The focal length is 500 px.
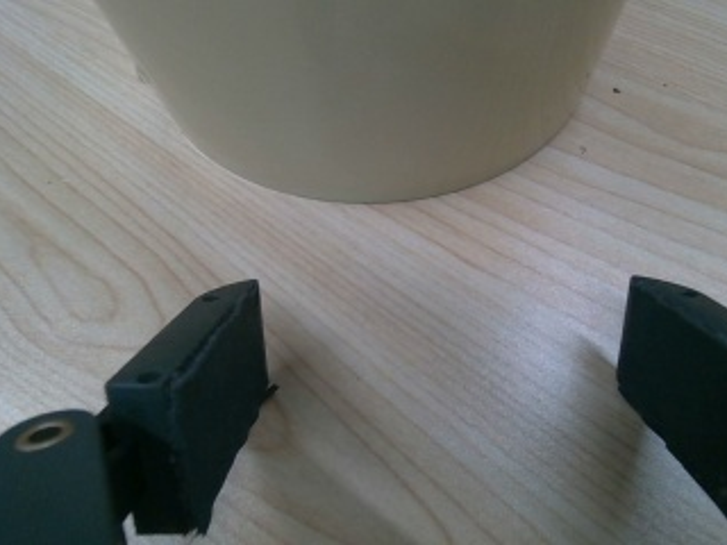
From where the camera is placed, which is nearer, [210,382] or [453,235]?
[210,382]

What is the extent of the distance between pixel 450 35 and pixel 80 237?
0.101 meters

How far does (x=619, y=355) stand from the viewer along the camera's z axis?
9.9 centimetres

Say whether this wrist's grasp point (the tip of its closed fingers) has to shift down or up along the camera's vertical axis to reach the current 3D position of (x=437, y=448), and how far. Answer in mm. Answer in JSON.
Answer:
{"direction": "down", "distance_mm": 29}

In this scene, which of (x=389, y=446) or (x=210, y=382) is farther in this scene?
(x=389, y=446)

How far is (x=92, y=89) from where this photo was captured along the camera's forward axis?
155mm

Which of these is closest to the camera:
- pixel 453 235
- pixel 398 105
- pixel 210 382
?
pixel 210 382

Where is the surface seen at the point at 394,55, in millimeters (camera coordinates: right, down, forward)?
(6, -38, 87)

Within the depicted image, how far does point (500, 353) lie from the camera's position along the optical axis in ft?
0.347

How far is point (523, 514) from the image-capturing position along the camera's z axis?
90mm

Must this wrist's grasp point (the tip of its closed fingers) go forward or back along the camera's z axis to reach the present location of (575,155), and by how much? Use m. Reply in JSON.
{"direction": "forward", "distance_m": 0.020}

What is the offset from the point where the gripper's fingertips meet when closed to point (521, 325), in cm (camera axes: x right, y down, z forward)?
(1.8, 0.6, -0.3)

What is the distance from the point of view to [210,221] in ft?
0.421

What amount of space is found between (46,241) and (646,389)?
0.137 m

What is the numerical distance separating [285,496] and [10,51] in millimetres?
165

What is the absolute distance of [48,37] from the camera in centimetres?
16.8

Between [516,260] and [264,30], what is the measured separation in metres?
0.073

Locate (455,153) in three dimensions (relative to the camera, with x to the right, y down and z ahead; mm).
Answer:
(22, -28, 114)

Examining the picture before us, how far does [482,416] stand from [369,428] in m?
0.023

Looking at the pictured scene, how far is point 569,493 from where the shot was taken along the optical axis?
9.1 centimetres

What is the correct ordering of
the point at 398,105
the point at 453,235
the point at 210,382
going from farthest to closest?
the point at 453,235, the point at 398,105, the point at 210,382

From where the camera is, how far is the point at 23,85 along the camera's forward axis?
158 millimetres

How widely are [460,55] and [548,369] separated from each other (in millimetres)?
66

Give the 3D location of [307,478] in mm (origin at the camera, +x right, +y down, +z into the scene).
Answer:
(-11, 40, 96)

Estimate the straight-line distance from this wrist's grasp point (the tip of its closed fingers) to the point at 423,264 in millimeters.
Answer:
11

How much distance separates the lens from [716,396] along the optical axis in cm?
6.3
